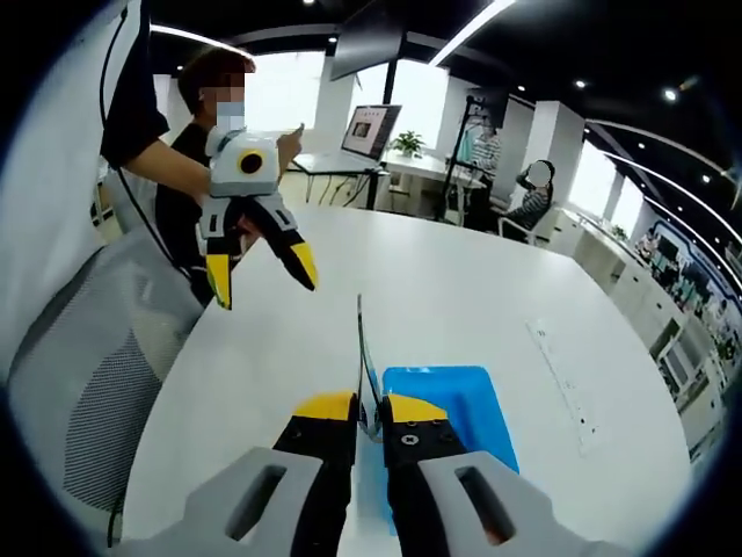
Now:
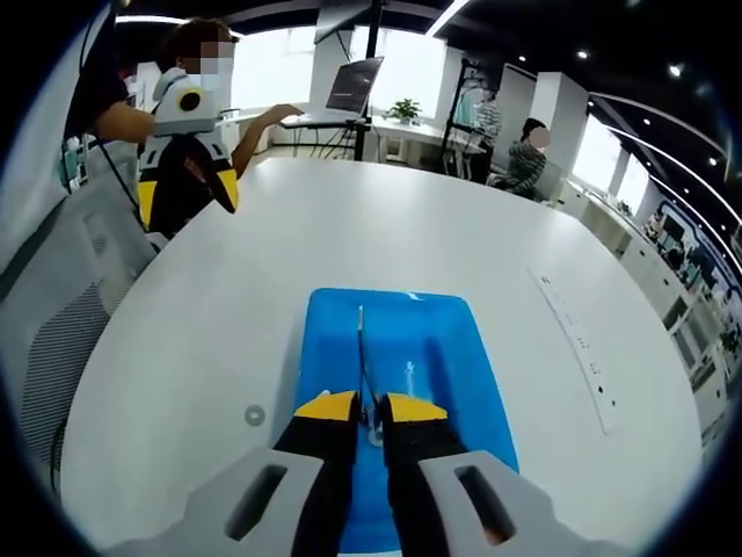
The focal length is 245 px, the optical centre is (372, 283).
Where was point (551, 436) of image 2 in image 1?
[542, 458]
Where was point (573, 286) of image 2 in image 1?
[565, 334]
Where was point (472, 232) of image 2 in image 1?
[482, 292]
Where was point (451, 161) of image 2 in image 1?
[452, 195]
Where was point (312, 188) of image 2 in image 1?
[341, 245]
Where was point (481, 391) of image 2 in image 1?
[495, 431]
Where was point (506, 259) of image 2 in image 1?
[510, 317]
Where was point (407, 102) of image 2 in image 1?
[410, 134]
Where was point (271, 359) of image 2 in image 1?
hidden
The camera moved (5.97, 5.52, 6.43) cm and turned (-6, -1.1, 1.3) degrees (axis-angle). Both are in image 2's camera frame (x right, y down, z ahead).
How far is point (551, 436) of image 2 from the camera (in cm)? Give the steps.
Same point in image 1: (542, 458)
Lens distortion: too large to triangulate
Depth ≈ 14.5 cm
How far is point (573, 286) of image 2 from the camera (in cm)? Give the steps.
Same point in image 1: (565, 334)
Lens distortion: too large to triangulate
Depth ≈ 33.6 cm
